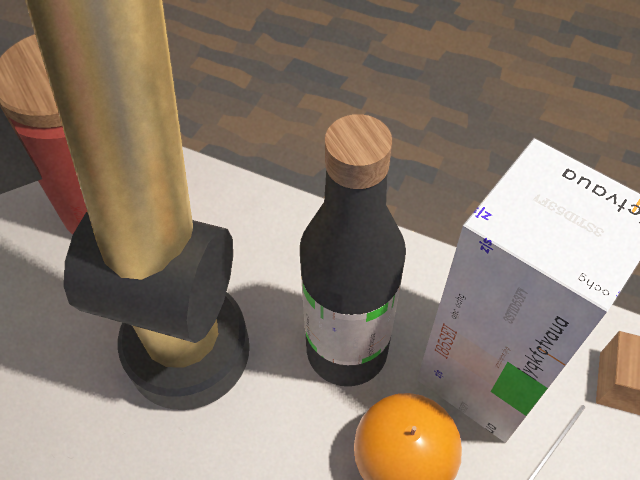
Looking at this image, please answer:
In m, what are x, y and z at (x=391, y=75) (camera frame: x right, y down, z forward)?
(0.190, -0.436, 1.799)

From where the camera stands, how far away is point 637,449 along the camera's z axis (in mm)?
456

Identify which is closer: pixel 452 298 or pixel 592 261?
pixel 592 261

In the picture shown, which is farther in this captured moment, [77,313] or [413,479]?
[77,313]

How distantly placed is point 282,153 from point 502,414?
128.8 cm

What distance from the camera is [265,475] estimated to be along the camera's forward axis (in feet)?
1.477

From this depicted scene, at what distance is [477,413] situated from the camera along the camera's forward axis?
17.91 inches

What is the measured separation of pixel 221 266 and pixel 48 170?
15.8 centimetres

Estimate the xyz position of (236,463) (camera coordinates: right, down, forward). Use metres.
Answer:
(-0.056, 0.150, 0.454)

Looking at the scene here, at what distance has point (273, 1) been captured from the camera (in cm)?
196.5

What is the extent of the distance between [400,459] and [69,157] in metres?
0.287

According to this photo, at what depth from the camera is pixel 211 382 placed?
45.1 centimetres

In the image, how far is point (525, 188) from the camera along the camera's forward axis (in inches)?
12.83

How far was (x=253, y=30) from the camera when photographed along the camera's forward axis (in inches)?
74.80

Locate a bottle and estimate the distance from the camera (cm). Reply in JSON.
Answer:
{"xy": [352, 257], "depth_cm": 34.9}

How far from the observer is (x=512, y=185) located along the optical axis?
12.87 inches

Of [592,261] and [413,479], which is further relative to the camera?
[413,479]
